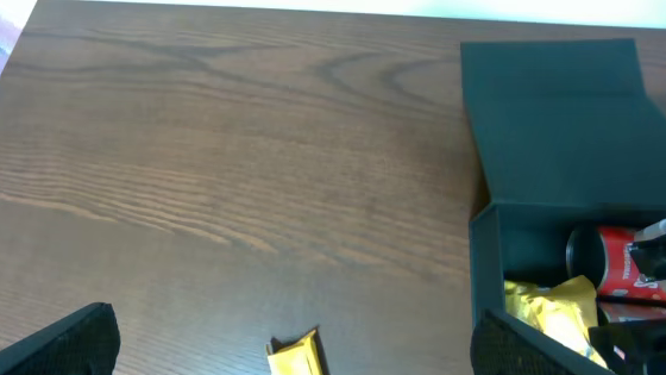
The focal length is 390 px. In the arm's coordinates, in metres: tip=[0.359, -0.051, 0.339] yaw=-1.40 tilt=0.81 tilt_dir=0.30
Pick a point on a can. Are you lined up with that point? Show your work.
Can: at (599, 260)
Where the gripper would land if lowered straight down: (333, 325)
Gap right in the image ≈ 0.244 m
Gap up in the image ≈ 0.055 m
Image right, in the arm's axes = (cos(yaw), sin(yaw)) = (cos(-1.40), sin(-1.40)) = (0.170, -0.985)
Image up, in the arm's axes = (-sin(yaw), cos(yaw)) = (0.985, 0.170)
Move = gap right * image right + gap up * image up = 0.244 * (0.170, -0.985) + 0.055 * (0.985, 0.170) = (0.096, -0.231) m
New position = tip + move = (0.359, -0.051) + (0.096, -0.231) = (0.455, -0.282) m
Distance to move = sqrt(0.096^2 + (-0.231)^2) = 0.250 m
Lined up (within 0.02 m)? 0.250 >= 0.02, so no
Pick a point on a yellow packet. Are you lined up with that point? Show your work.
Yellow packet: at (295, 366)
Where the gripper would land if lowered straight down: (333, 325)
Gap right in the image ≈ -0.038 m
Gap up in the image ≈ -0.040 m
Image right, in the arm's axes = (cos(yaw), sin(yaw)) = (cos(-1.40), sin(-1.40)) = (0.170, -0.985)
Image up, in the arm's axes = (-sin(yaw), cos(yaw)) = (0.985, 0.170)
Move = gap right * image right + gap up * image up = -0.038 * (0.170, -0.985) + (-0.040) * (0.985, 0.170) = (-0.046, 0.031) m
New position = tip + move = (0.359, -0.051) + (-0.046, 0.031) = (0.313, -0.020) m
Distance to move = sqrt((-0.046)^2 + 0.031^2) = 0.055 m
Lined up (within 0.02 m)? 0.055 >= 0.02, so no
